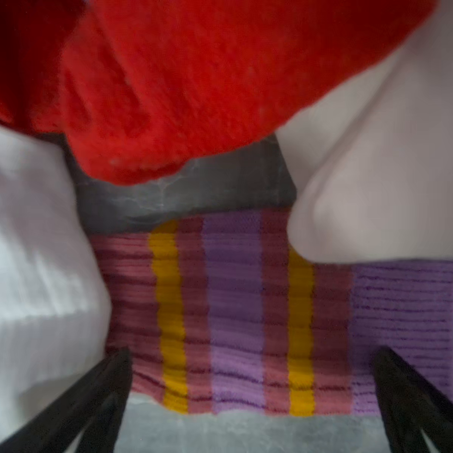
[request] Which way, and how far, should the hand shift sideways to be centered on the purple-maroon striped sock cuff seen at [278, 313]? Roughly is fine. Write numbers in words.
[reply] Right by ten millimetres.
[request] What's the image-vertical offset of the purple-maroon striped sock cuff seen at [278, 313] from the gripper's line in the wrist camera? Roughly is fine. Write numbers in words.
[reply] Up by fourteen millimetres.
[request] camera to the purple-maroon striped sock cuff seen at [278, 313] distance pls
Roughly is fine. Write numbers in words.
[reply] Ninety-eight millimetres.
